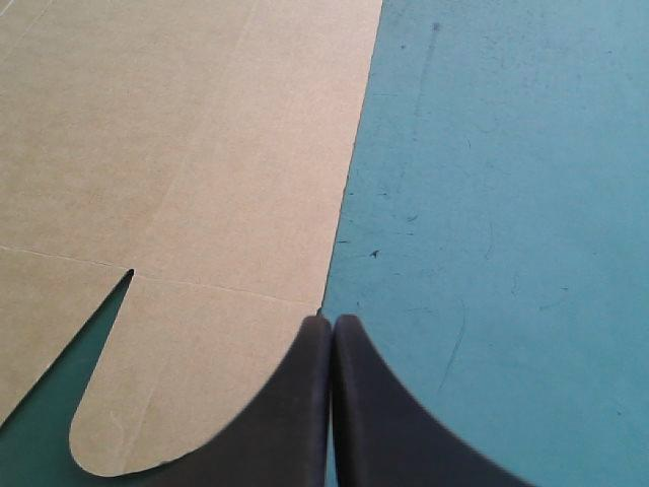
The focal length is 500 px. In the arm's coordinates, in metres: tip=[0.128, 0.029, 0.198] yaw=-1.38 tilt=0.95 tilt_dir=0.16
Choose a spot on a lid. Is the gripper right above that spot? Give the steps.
Lid: pixel (203, 152)
Spot straight below the gripper: (309, 445)
Gap right in the image: about -0.071 m
Gap up in the image: about 0.166 m
Image right, in the arm's axes = (cos(yaw), sin(yaw)) = (cos(-1.38), sin(-1.38)) = (0.190, -0.982)
Image up, in the arm's axes = (-sin(yaw), cos(yaw)) = (0.982, 0.190)
Move = gap right * image right + gap up * image up = -0.071 * (0.190, -0.982) + 0.166 * (0.982, 0.190) = (0.150, 0.101) m
Target = tip + move = (0.128, 0.029) + (0.150, 0.101) = (0.278, 0.130) m
Distance to move = sqrt(0.150^2 + 0.101^2) = 0.181 m
Lined up (within 0.02 m)? 0.181 >= 0.02, so no
